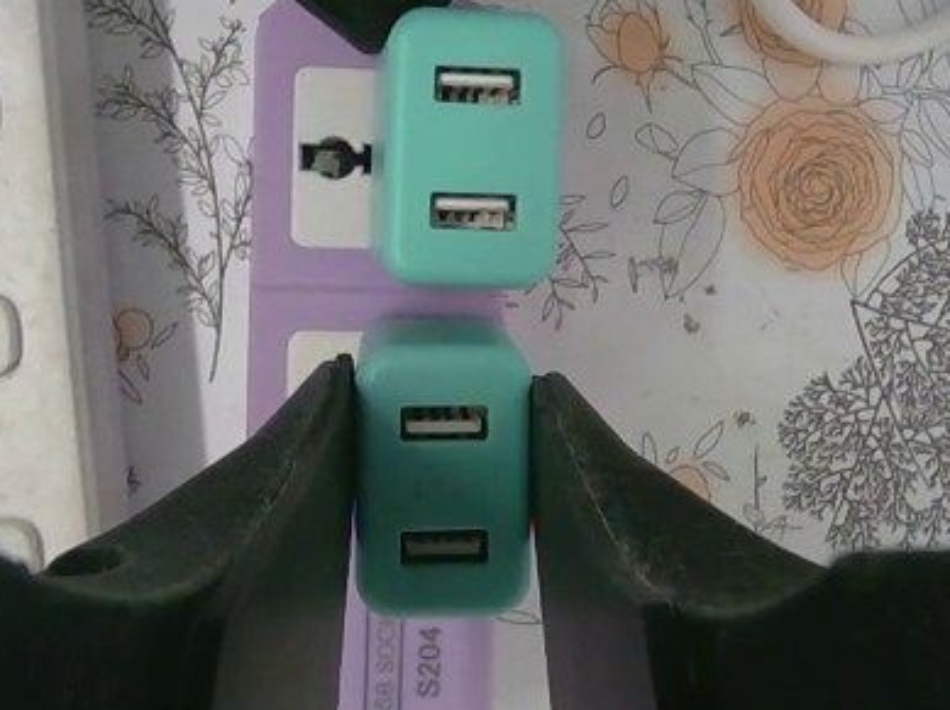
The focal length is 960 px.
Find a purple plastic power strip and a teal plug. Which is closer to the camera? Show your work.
Purple plastic power strip: at (416, 679), depth: about 18.6 cm
Teal plug: at (470, 93), depth: about 13.6 cm
Compare the depths: 13.6 < 18.6
Closer to the camera: teal plug
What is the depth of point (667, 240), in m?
0.22
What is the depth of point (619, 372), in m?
0.22
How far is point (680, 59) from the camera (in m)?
0.22
